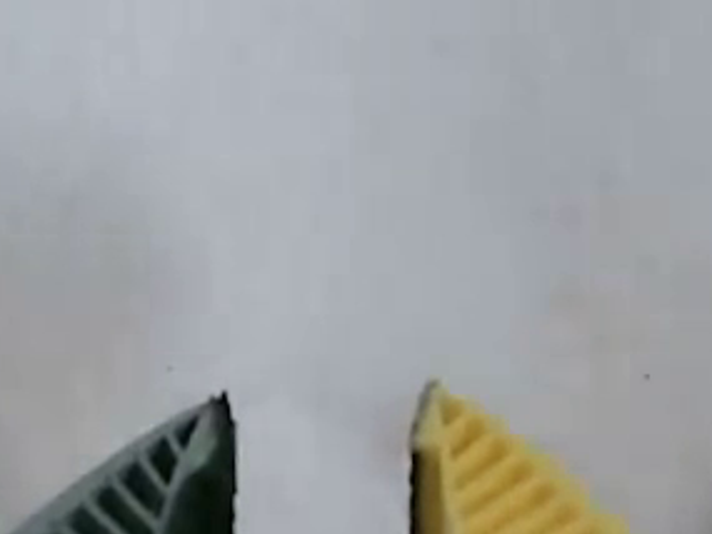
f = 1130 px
Q1. I want the one farther from the camera, the point at (341, 133) or the point at (176, 472). Tell me briefly.
A1. That would be the point at (341, 133).

Q2. For this image, determine the depth of the point at (101, 430). Tell me briefly.
A2. Depth: 184 mm.

Q3. Compute the depth of the point at (608, 485) in camera coordinates. Tell me briefly.
A3. I'd say 196 mm.

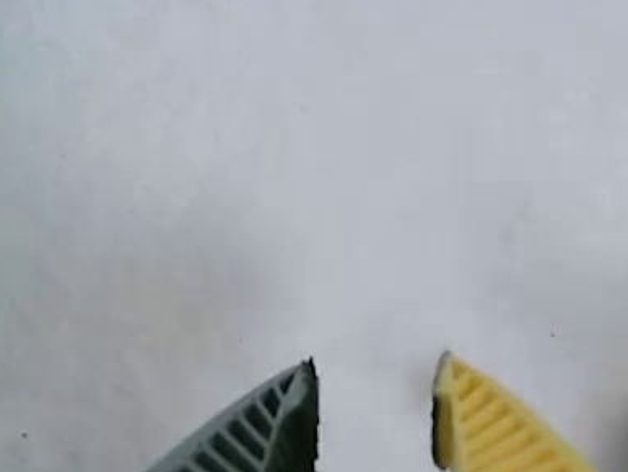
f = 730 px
Q4. For this image, determine the depth of the point at (399, 301). Tell me briefly.
A4. Depth: 192 mm.

Q5. Compute the depth of the point at (248, 254) in camera coordinates. Tell me briefly.
A5. I'd say 194 mm.

